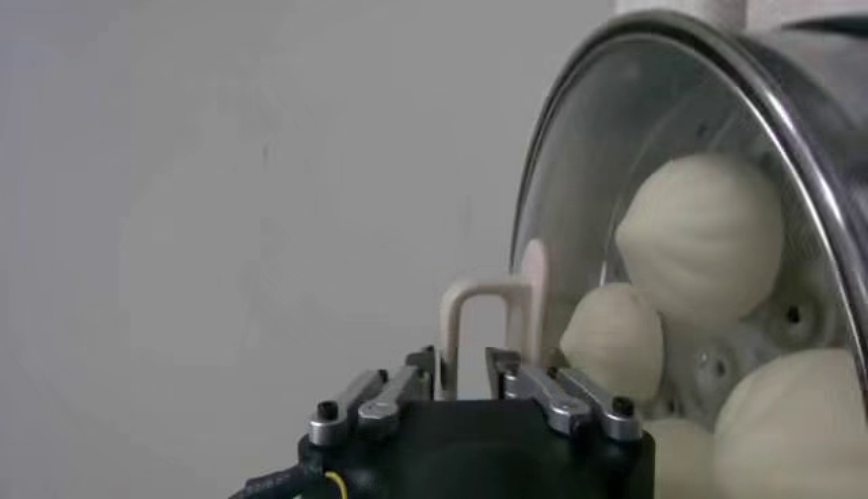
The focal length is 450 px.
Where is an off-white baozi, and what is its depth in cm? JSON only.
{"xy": [700, 229], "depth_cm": 18.0}
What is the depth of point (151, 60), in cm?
47.4
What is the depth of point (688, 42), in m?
0.12
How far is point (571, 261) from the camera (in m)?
0.31
